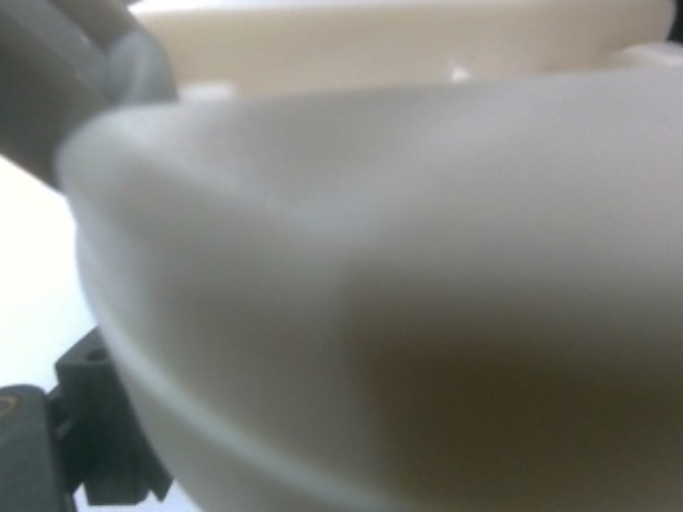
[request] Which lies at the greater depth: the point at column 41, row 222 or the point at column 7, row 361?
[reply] Farther: the point at column 41, row 222
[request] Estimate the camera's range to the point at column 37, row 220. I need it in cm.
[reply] Looks like 22.2 cm.
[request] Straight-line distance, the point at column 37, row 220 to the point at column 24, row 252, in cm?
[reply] Roughly 2.4 cm in a straight line.
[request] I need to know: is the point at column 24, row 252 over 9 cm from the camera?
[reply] Yes
